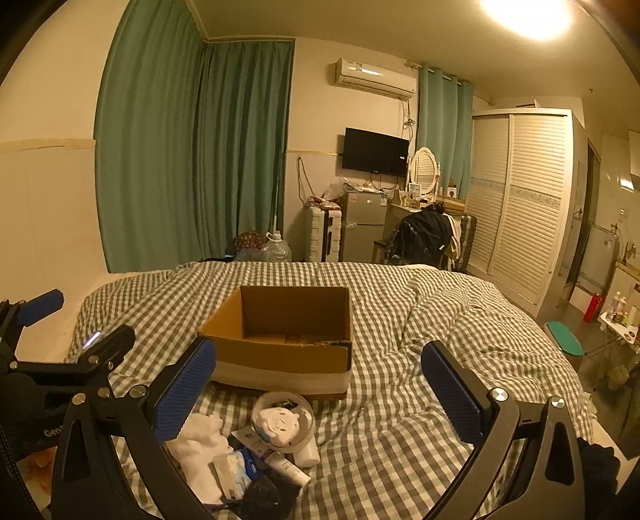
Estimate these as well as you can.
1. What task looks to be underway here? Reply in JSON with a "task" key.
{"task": "packing small items from the bed into a cardboard box"}
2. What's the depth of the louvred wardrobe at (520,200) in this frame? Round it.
1.9 metres
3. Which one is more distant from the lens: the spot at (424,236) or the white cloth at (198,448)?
the spot at (424,236)
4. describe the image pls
Black gripper arms reach over a bed with a checked cover, where an open cardboard box sits beside a pile of small items, with green curtains, a TV, an air conditioner and a white wardrobe behind.
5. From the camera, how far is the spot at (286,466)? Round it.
0.2 metres
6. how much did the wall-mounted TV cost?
Can't tell from a photo.
